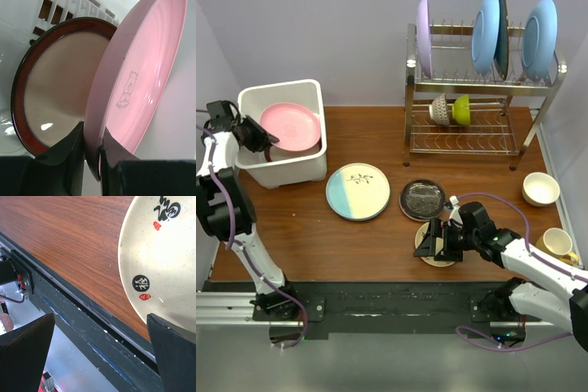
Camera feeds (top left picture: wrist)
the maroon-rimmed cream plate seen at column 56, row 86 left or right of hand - left
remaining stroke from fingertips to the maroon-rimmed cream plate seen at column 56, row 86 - 61 millimetres
